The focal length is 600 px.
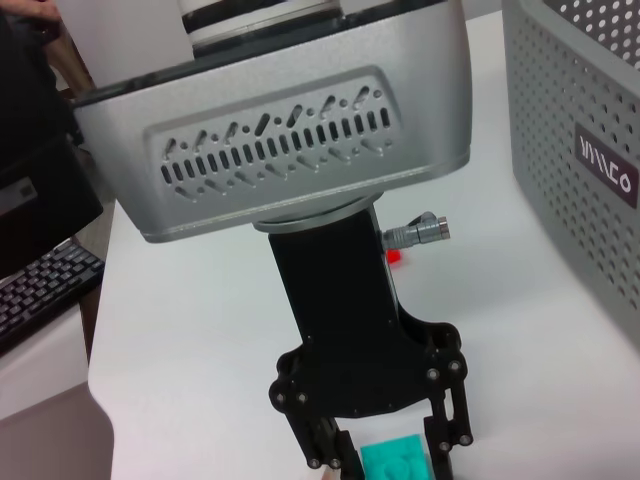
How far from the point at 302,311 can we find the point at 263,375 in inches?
7.26

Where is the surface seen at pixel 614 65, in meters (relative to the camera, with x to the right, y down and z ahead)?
(0.118, -0.073, 0.251)

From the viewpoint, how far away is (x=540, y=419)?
0.313 m

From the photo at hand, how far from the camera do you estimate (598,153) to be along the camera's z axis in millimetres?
290

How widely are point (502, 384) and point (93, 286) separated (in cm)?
64.5

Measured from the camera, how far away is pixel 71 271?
2.765ft

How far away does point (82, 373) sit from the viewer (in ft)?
2.376

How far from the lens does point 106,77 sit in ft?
2.385

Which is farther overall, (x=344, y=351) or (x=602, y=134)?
(x=602, y=134)

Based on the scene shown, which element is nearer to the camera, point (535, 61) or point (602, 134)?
point (602, 134)

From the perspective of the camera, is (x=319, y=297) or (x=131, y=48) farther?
(x=131, y=48)

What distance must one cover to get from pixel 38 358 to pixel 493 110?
0.611 m

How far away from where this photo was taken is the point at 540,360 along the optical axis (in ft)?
1.112

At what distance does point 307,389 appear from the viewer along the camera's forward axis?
224 millimetres

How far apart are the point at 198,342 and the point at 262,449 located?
0.339 ft

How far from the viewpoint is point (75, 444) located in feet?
2.172

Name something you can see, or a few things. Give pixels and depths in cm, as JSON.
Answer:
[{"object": "block", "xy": [399, 460], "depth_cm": 30.1}]

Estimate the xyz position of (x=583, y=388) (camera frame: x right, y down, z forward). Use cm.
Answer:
(13.5, 7.6, 32.0)
